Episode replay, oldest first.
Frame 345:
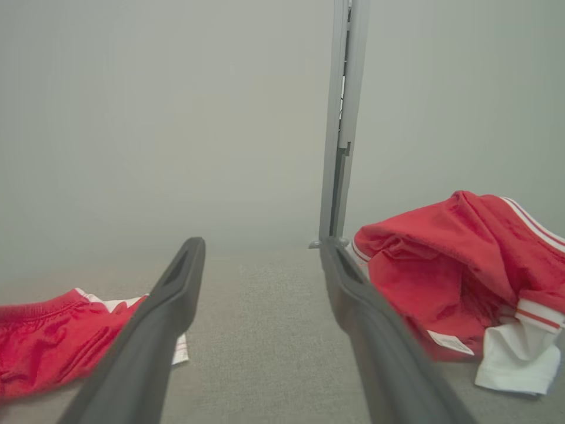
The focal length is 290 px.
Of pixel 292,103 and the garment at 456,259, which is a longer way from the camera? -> pixel 292,103
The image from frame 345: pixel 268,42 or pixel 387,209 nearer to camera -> pixel 268,42
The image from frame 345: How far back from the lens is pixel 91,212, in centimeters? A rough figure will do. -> 66
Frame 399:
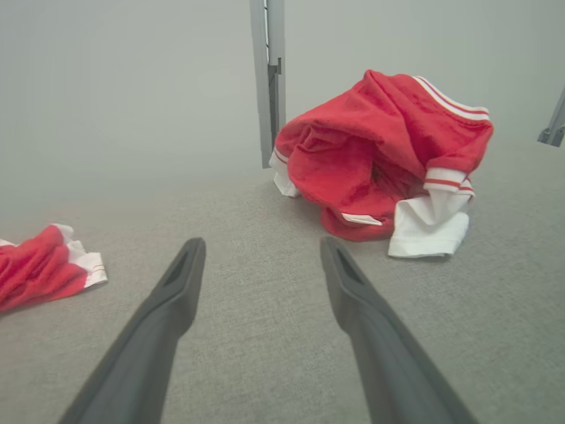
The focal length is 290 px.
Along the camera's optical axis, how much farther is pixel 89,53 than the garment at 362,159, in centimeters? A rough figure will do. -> 27
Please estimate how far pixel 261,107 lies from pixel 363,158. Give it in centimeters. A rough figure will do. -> 49
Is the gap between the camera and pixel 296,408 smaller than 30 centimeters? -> yes
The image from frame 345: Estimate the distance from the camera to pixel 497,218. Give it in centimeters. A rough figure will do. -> 27
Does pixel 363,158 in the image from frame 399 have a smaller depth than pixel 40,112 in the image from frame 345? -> yes
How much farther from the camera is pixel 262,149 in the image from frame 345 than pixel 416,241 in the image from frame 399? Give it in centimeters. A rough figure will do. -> 43
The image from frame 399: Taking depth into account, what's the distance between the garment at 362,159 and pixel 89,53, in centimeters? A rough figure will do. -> 58
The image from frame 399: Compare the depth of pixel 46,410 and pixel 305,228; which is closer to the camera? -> pixel 46,410
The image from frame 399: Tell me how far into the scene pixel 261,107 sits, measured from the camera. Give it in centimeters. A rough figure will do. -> 69
